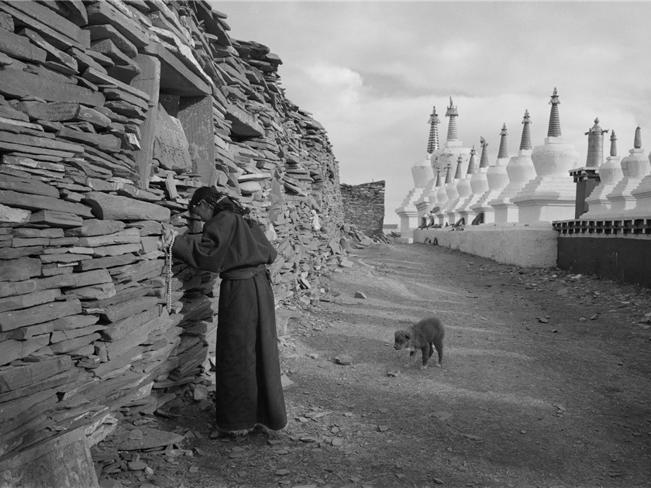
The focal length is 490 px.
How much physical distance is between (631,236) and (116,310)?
9.52m

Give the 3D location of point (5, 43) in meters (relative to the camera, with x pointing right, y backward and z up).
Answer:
(-1.63, -2.55, 1.02)

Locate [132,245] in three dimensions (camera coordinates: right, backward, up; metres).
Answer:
(-1.33, -3.42, -0.01)

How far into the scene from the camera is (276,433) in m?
3.89

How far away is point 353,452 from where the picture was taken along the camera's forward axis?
368cm

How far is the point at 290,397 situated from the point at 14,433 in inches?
101

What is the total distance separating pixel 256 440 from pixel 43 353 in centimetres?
173

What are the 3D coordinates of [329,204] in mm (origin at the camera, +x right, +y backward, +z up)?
(115, -13219, 1050)

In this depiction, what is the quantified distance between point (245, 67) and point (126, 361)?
515 centimetres

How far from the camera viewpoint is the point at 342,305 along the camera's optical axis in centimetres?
854

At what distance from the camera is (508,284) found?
11.5 m

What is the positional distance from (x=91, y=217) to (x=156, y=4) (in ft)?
6.55

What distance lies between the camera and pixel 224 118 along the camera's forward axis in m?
6.05

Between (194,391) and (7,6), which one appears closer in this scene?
(7,6)

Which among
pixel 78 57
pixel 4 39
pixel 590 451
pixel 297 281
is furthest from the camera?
pixel 297 281

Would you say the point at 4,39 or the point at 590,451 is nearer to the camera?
the point at 4,39

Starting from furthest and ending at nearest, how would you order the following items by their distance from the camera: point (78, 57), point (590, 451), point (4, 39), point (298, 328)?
point (298, 328) → point (590, 451) → point (78, 57) → point (4, 39)

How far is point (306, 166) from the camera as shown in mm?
10797

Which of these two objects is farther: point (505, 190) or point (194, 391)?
point (505, 190)

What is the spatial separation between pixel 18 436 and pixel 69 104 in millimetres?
1821

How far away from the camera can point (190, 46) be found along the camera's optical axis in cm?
465

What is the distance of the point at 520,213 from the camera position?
1603 centimetres

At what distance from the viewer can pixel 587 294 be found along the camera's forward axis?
9514mm
